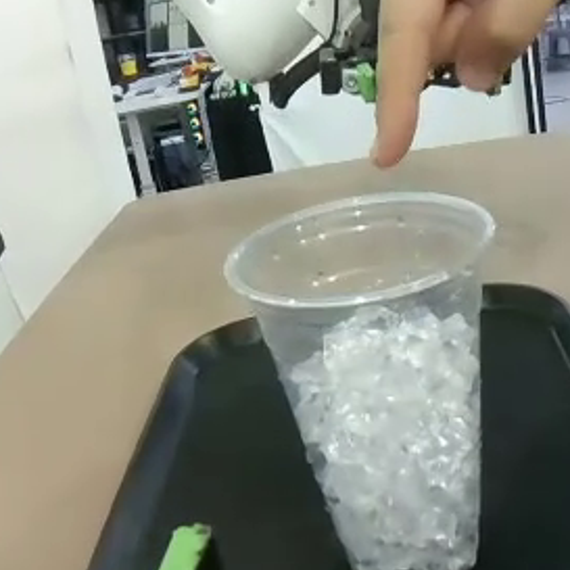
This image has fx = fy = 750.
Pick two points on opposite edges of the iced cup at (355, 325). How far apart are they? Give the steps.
Actual size ≈ 13.9 cm
Edges: (344, 549), (362, 197)
Apparent size = √((362 − 344)² + (549 − 197)²) = 352 px
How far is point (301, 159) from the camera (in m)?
2.282
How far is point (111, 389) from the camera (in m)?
0.492
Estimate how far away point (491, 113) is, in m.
2.394
